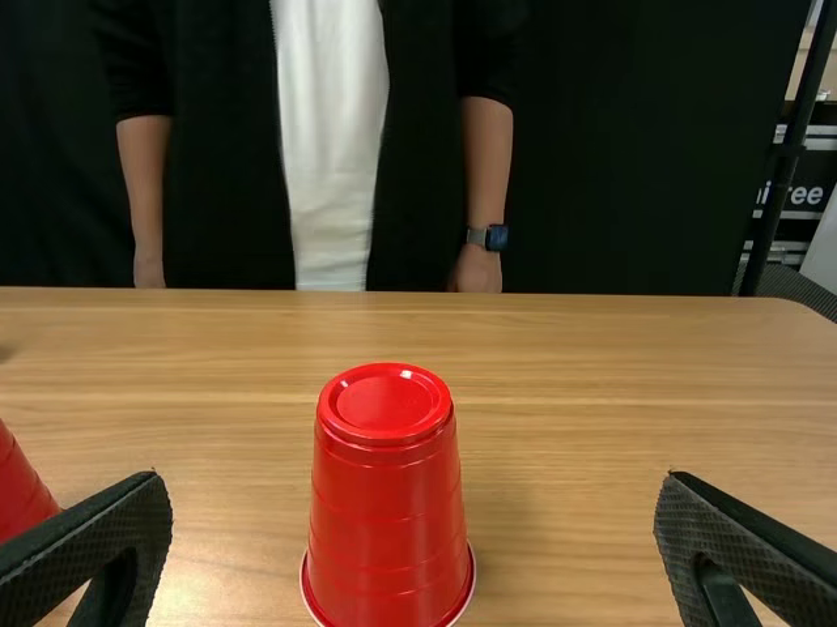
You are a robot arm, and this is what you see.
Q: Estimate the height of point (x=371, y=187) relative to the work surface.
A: Its height is 11.8cm.
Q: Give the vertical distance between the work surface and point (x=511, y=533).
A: Its height is 0.0cm.
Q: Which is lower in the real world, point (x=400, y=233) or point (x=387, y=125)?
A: Point (x=400, y=233) is lower.
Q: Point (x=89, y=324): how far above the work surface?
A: It's 0.0cm up.
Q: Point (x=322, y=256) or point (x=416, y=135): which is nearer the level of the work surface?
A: It's point (x=322, y=256).
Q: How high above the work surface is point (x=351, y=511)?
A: It's 7.6cm up.
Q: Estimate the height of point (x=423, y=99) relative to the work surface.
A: Its height is 22.0cm.
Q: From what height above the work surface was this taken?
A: It's 24.7cm up.
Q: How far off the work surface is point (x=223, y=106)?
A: It's 21.4cm up.
